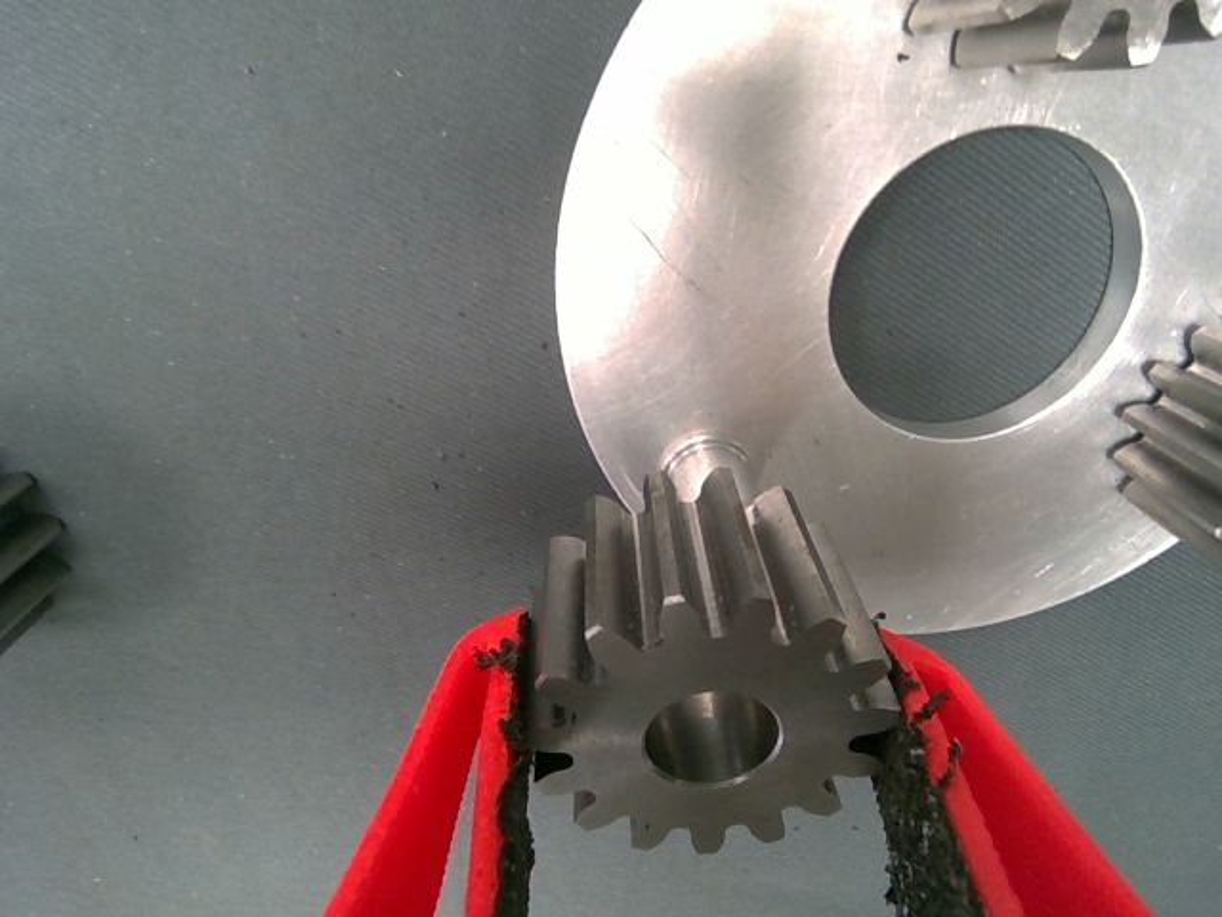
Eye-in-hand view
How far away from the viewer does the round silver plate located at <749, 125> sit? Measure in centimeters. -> About 10.9cm.
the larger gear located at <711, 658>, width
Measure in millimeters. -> About 37mm.
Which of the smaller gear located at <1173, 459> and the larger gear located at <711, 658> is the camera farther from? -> The smaller gear.
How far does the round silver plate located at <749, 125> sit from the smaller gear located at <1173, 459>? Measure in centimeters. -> About 9.1cm.
